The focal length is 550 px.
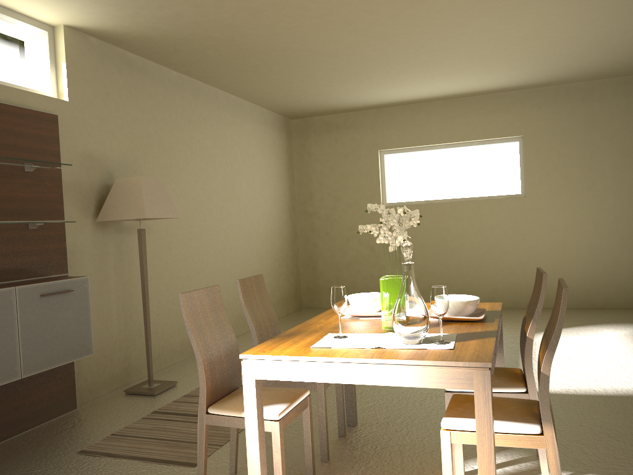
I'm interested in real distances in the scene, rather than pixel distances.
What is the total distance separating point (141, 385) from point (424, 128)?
5.31 m

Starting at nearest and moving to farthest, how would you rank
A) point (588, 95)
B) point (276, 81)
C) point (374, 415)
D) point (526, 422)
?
point (526, 422) → point (374, 415) → point (276, 81) → point (588, 95)

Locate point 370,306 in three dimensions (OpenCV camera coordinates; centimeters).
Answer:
(29, 37, 296)

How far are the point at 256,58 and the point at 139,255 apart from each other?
2284 mm

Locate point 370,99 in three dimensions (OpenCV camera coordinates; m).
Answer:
(0.75, -1.90, 7.56)

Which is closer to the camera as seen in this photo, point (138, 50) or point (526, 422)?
point (526, 422)

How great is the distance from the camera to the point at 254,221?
7.29m

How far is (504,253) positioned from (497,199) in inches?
29.7

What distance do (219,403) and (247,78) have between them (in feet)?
14.3

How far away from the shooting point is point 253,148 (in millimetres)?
7352

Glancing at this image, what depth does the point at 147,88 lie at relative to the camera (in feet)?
17.3

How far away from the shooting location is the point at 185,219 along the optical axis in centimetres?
578

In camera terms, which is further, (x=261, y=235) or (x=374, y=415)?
(x=261, y=235)

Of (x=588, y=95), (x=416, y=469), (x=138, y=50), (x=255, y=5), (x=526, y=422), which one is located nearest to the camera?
(x=526, y=422)

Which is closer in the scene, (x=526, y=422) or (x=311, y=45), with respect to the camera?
(x=526, y=422)

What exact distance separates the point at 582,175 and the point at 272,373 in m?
6.38

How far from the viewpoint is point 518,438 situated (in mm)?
2159

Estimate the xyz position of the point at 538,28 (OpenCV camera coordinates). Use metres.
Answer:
(2.03, -1.91, 5.01)

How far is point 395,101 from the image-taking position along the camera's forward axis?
7766 millimetres

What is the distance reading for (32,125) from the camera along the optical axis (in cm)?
394

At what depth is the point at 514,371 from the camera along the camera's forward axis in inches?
114

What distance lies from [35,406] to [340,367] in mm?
2785

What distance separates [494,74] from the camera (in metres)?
6.57
